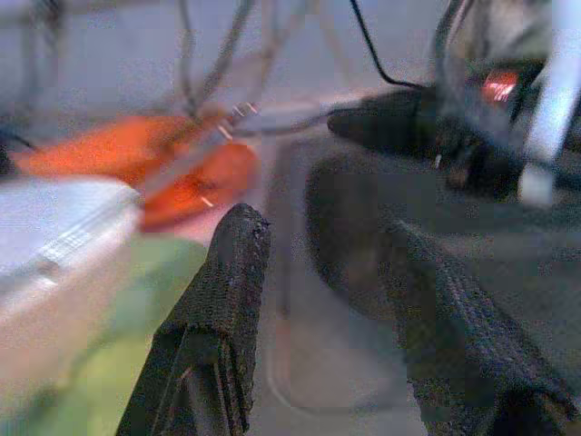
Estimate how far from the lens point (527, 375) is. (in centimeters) 5.5 centimeters
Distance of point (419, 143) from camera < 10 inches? yes
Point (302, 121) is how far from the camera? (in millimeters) 524 millimeters
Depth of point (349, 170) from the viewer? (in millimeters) 441 millimeters
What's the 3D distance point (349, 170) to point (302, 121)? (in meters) 0.128 meters
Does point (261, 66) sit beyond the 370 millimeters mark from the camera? yes
